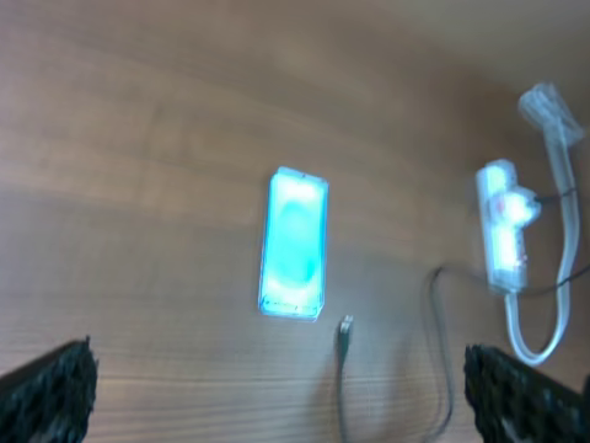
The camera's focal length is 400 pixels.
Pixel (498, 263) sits 617 mm from the camera.
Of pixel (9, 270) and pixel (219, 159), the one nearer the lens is pixel (9, 270).
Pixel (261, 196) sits 418 mm from the camera.
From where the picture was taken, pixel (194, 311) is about 352 mm away.
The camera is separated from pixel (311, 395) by 399 mm.
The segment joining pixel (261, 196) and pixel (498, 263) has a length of 413 mm.
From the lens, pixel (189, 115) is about 393 mm away.
